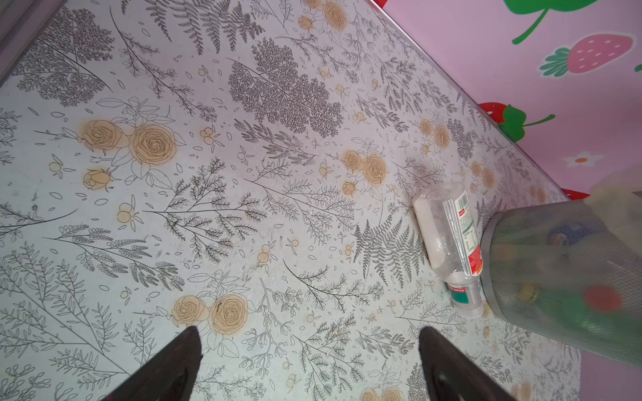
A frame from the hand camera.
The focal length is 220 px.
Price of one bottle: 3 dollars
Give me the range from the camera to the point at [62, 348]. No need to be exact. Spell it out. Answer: Seven inches
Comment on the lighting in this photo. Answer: The lighting is soft and fairly dim, with the edges of the view darker than the middle.
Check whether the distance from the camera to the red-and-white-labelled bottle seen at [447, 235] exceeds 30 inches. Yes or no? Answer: No
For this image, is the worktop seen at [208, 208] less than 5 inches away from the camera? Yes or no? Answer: No
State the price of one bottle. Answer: 3 dollars
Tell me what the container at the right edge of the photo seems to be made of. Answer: Translucent plastic, by the look of it
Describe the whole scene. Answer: A pale surface printed with grey fern-like sprigs and yellowish-brown flowers fills most of the view. A bottle lies on its side towards the right, next to a see-through container with colourful things inside. Pink material decorated with strawberries runs across the top right corner, and two dark gripper tips show at the bottom edge.
